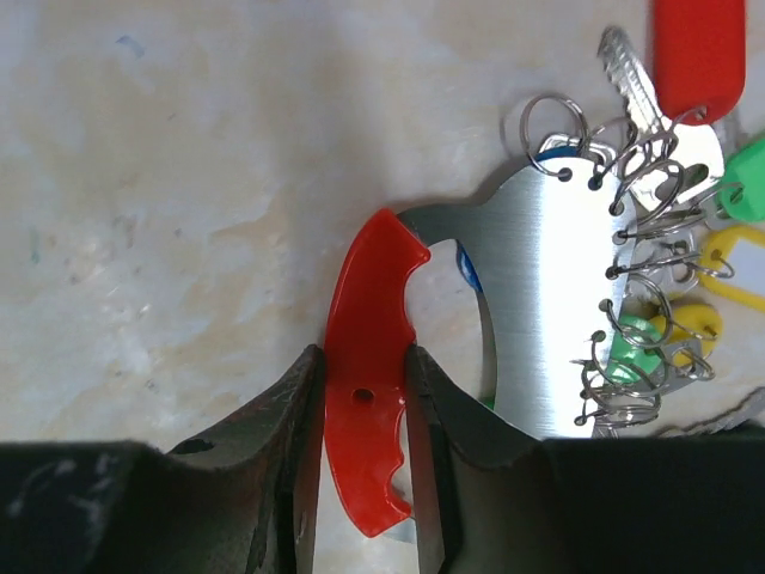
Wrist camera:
Centring the green tag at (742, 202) horizontally in the photo means moving it to the left.
In the image, the sideways direction away from the silver key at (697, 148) for the gripper is left.
